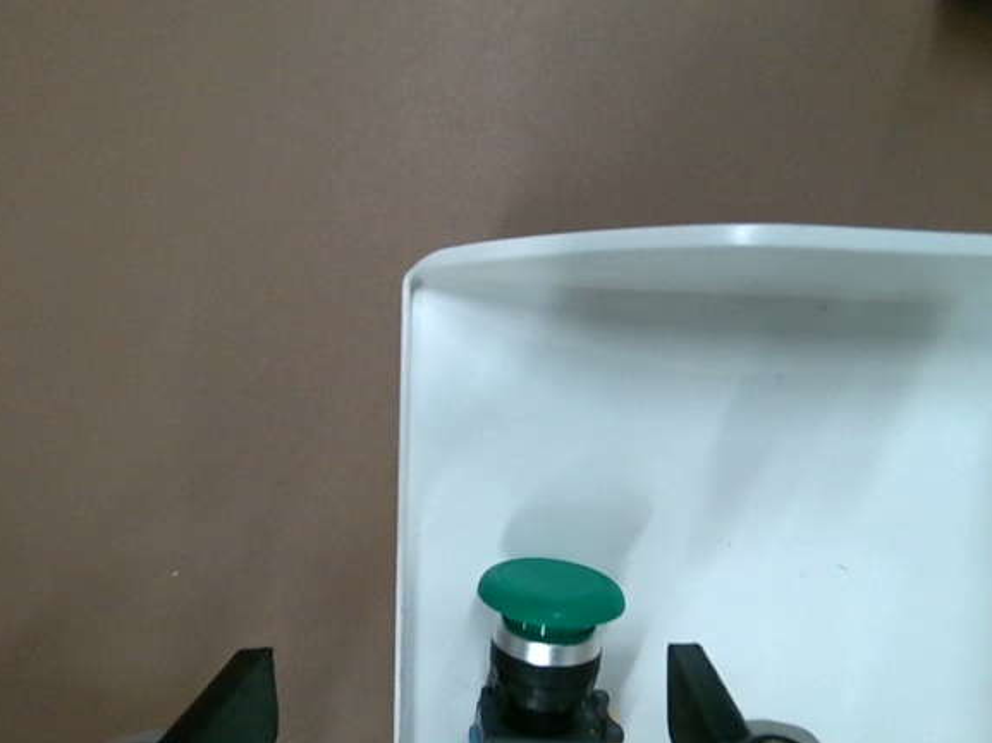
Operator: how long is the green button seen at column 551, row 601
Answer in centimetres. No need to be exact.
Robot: 4 centimetres.
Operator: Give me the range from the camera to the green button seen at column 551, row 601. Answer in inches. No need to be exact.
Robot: 6 inches.
